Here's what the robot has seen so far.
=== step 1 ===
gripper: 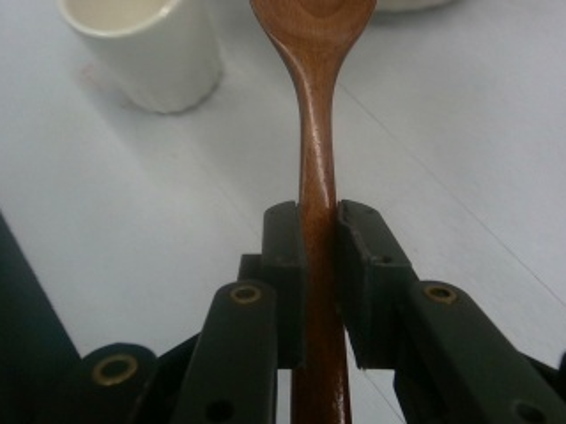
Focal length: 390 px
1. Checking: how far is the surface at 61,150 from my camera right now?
9.0 inches
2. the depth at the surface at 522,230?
7.5 inches
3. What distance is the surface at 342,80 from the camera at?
8.9 inches
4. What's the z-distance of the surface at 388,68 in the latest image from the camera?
8.8 inches
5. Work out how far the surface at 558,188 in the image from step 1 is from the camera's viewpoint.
7.7 inches
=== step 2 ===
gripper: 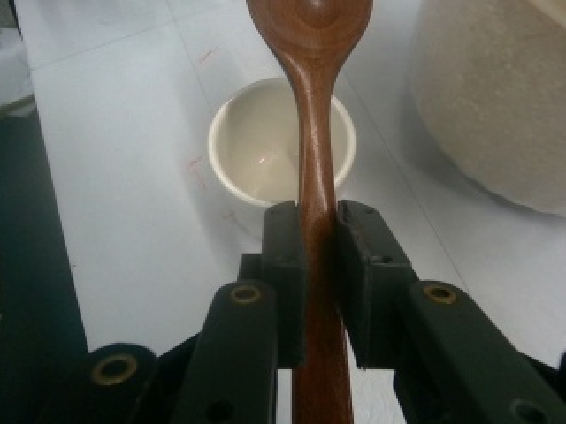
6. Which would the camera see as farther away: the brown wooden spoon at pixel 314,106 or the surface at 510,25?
the surface at 510,25
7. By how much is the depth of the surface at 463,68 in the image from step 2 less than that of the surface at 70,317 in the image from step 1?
1.6 inches
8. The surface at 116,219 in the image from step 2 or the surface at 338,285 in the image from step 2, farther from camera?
the surface at 116,219 in the image from step 2
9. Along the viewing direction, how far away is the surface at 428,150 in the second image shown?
9.2 inches
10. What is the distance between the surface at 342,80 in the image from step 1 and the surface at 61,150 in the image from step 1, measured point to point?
6.8 inches
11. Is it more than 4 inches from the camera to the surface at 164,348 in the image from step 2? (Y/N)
Y
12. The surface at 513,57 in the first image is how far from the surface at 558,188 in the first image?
3.2 inches
